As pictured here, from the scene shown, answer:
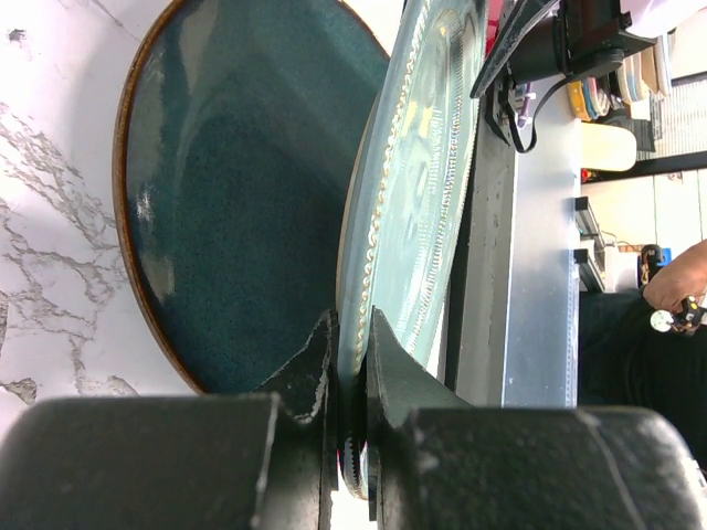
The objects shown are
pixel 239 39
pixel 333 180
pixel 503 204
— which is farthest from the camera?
pixel 503 204

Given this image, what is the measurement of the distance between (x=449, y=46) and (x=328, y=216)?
0.102 meters

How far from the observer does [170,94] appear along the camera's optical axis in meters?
0.150

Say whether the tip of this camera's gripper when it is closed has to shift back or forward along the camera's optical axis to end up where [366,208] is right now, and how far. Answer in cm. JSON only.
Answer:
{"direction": "back", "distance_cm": 4.3}

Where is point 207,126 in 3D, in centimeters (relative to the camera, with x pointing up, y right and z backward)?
(5.5, -6.0, -17.0)

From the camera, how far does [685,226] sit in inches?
139.05

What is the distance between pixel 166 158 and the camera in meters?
0.152

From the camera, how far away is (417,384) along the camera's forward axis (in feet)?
0.274

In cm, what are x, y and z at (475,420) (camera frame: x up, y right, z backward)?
(-1.2, 0.9, -3.3)

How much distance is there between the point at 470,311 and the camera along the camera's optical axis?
41.2 centimetres

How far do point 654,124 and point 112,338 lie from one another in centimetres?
476.4

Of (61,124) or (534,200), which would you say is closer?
(61,124)

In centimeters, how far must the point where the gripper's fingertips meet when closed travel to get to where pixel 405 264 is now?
4.8

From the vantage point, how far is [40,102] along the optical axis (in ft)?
0.448

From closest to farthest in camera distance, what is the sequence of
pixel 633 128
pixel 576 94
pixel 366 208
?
pixel 366 208, pixel 576 94, pixel 633 128

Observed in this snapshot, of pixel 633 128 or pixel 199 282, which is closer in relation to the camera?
pixel 199 282

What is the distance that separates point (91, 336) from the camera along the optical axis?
146 millimetres

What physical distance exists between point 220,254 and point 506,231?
15.97 inches

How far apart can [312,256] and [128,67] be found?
0.113 metres

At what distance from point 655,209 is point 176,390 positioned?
4.417 m

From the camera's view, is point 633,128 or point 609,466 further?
point 633,128

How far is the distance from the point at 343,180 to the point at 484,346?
26.7 cm

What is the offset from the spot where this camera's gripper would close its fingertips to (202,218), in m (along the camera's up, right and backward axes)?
(0.037, -0.060, -0.019)

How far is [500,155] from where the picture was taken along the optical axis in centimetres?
50.3

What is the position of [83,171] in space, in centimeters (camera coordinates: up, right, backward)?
(3.2, -9.4, -14.6)

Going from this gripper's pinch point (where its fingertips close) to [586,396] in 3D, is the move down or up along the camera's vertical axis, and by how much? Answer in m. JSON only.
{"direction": "down", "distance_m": 0.256}

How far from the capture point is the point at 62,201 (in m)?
0.141
